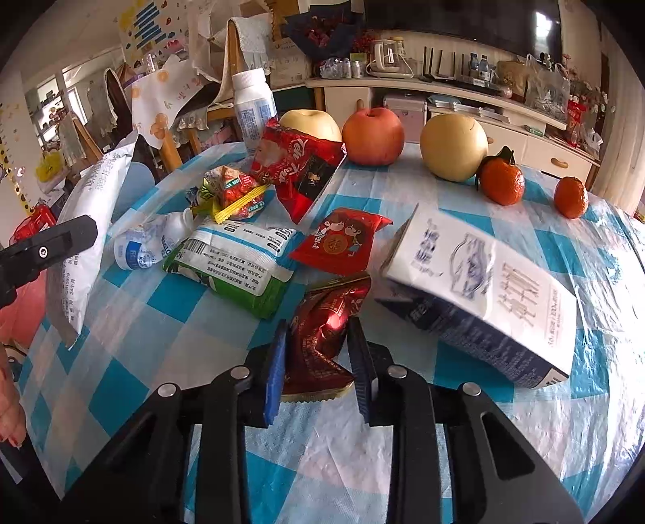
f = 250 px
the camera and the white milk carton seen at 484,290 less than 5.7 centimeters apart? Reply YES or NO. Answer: NO.
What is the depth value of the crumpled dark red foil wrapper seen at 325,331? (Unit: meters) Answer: 0.108 meters.
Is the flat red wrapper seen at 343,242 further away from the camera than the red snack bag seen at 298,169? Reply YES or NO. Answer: NO.
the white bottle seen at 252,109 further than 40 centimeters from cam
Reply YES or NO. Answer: NO.
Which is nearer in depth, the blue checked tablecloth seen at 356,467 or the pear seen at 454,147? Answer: The blue checked tablecloth.
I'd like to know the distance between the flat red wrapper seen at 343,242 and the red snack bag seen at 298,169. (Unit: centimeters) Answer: 8.8 centimeters.
